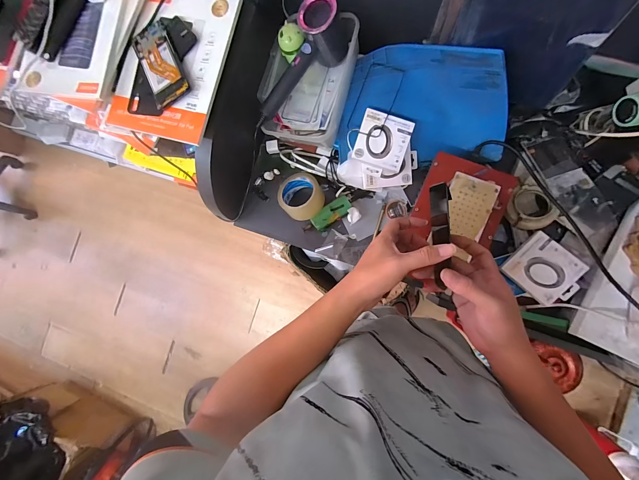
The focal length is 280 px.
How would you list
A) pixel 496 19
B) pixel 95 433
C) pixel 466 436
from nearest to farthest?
pixel 466 436, pixel 496 19, pixel 95 433

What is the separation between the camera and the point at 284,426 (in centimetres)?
24.2

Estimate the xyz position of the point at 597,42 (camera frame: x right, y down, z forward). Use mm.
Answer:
(381, -270, 385)

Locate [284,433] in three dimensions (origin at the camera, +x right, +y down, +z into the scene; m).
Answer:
(-0.029, 0.160, 0.233)

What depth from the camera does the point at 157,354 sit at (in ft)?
5.11

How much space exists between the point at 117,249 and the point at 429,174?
68.60 inches

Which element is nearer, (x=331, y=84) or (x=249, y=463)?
(x=249, y=463)

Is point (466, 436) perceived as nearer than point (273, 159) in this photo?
Yes

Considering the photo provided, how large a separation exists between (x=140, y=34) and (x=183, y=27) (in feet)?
0.26

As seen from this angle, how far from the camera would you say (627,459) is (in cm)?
94.2

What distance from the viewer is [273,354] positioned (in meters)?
0.35

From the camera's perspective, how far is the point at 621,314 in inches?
19.95

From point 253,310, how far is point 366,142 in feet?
3.81

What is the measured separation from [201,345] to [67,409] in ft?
2.48

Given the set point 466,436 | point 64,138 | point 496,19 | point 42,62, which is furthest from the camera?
point 64,138

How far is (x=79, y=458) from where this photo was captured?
4.175 ft

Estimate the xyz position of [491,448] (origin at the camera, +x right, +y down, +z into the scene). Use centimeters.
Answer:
(14.1, 17.1, 23.0)

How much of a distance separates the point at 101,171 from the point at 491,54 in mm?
1944

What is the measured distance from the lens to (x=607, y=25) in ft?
1.19

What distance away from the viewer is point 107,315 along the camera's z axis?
161.5cm

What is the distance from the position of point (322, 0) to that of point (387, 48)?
0.505 feet

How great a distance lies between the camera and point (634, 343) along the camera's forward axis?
48.3 centimetres

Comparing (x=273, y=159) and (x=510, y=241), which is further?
(x=273, y=159)
